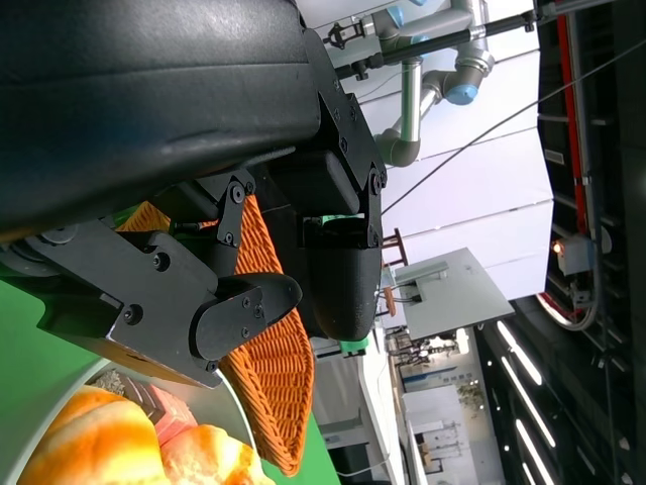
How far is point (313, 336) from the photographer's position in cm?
101.7

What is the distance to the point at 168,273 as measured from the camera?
0.331 ft

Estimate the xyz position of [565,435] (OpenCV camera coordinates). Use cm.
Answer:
(280.7, 229.3, 463.7)

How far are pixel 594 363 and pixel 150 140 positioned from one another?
17.283ft

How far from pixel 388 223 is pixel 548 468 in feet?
14.60

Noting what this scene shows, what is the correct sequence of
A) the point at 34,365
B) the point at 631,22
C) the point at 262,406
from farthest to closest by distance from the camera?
the point at 631,22 > the point at 262,406 > the point at 34,365

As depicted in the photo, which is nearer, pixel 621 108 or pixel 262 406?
pixel 262 406

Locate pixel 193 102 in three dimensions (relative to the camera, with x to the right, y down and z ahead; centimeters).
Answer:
(-2.5, -2.6, 7.3)

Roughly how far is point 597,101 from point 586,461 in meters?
4.01

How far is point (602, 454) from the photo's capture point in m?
4.23

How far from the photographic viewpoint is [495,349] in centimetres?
481.6

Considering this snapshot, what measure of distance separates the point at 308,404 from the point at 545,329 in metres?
5.08

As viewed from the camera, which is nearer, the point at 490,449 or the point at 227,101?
the point at 227,101

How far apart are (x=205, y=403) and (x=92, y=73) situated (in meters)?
0.24

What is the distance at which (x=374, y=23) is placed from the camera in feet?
4.13

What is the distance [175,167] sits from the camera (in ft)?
0.24

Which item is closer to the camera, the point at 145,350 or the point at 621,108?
the point at 145,350

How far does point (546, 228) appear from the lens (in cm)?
204.6

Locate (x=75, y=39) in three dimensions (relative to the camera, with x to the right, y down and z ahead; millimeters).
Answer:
(-37, -30, 57)

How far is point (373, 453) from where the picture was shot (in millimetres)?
1203

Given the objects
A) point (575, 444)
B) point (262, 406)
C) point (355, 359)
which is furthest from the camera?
point (575, 444)

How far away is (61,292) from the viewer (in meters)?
0.09

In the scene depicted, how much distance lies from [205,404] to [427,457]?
17.557 ft
